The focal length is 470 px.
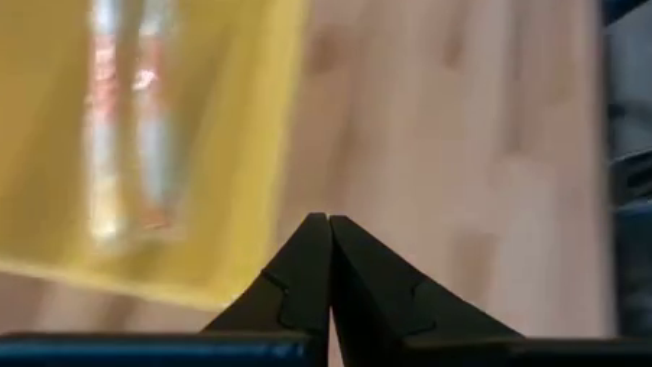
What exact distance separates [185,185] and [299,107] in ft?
0.316

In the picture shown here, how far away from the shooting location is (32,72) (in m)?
0.250

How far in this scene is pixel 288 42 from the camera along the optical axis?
0.874ft

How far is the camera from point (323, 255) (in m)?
0.083

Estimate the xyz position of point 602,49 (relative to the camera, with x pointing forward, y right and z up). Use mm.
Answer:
(461, 260, 127)

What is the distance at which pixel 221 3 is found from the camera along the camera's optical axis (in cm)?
31.3

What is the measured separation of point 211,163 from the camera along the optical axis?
27.7 cm

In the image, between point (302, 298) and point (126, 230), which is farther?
point (126, 230)

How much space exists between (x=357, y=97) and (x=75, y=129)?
187 millimetres

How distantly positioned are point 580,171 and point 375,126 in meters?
0.186

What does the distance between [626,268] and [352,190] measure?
23.0 centimetres

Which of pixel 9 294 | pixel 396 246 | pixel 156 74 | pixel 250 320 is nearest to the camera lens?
pixel 250 320

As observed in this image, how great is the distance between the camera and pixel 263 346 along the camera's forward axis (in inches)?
1.38

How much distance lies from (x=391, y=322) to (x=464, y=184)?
11.85 inches

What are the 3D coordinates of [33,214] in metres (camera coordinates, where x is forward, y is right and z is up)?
(0.231, -0.153, -0.017)

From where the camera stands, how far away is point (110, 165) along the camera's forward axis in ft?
0.780

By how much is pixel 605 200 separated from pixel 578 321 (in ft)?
0.351

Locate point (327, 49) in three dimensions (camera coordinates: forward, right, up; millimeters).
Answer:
(337, 0, 97)

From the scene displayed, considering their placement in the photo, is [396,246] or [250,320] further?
[396,246]

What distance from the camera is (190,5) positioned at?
302 millimetres

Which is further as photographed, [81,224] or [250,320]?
[81,224]

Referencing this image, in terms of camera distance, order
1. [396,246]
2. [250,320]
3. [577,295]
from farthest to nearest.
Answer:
1. [577,295]
2. [396,246]
3. [250,320]

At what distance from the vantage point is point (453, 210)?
0.338m
